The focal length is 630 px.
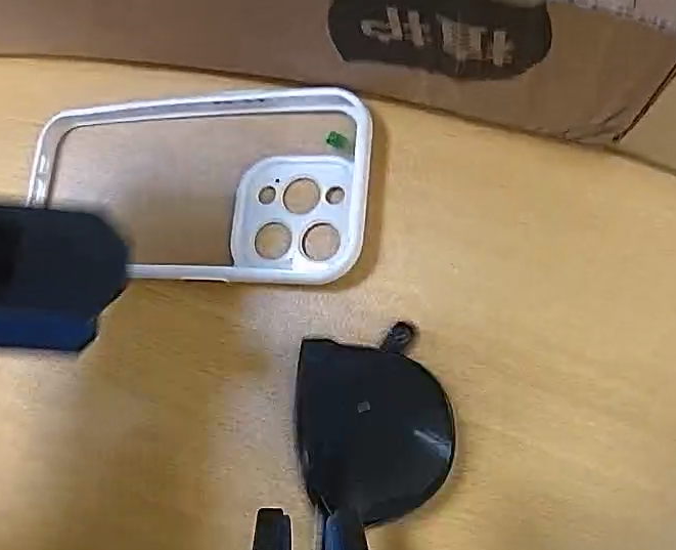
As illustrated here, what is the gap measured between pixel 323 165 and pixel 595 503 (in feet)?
0.513

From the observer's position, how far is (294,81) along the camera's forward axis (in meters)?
0.235

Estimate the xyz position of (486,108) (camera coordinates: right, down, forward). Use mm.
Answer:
(52, -59, 211)

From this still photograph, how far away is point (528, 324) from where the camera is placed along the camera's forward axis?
0.215m

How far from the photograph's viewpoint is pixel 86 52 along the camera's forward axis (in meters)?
0.247

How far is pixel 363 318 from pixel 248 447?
0.206 feet

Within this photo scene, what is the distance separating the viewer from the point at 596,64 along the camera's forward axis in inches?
6.27

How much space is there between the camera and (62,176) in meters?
0.251

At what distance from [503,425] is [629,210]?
92mm

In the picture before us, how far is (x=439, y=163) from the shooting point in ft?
0.753

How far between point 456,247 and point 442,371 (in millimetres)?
44

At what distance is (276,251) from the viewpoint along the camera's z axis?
228 millimetres

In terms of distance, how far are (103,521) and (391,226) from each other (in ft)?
0.529

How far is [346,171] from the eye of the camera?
0.748 feet

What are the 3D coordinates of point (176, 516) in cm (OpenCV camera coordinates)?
(-6.1, 9.1, 22.1)

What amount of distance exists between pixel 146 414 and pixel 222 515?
0.160 feet

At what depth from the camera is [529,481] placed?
204 mm

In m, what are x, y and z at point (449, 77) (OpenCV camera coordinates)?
(0.036, -0.065, 0.196)
